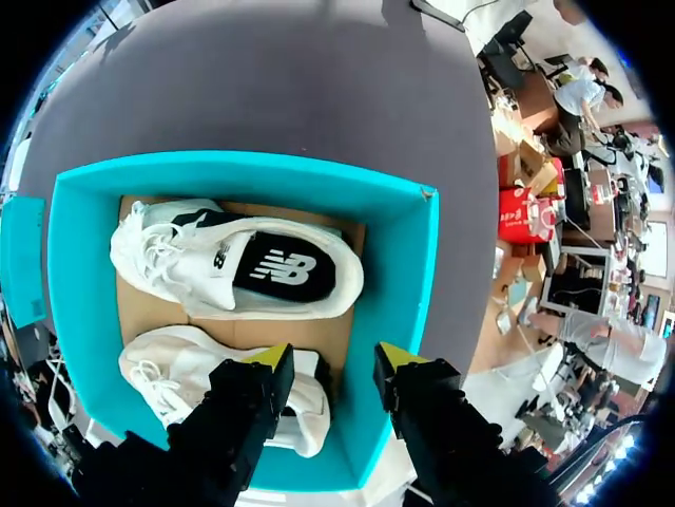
**Question:** Depth to pixel (315, 106), please. Roughly is fine. Answer in a sentence.
**Answer:** Looking through the camera, pixel (315, 106) is about 24 centimeters away.

**Question:** Depth to pixel (398, 323), please. Roughly is fine. Answer in a sentence.
**Answer:** Looking through the camera, pixel (398, 323) is about 16 centimeters away.

**Question:** Depth to pixel (220, 163), please. Roughly is fine. Answer in a sentence.
**Answer:** Looking through the camera, pixel (220, 163) is about 11 centimeters away.

**Question:** Depth to pixel (220, 137), please. Roughly is fine. Answer in a sentence.
**Answer:** Looking through the camera, pixel (220, 137) is about 23 centimeters away.

**Question:** Depth to pixel (410, 270), please. Roughly is fine. Answer in a sentence.
**Answer:** Looking through the camera, pixel (410, 270) is about 15 centimeters away.

**Question:** Depth to pixel (354, 193), please. Roughly is fine. Answer in a sentence.
**Answer:** Looking through the camera, pixel (354, 193) is about 15 centimeters away.

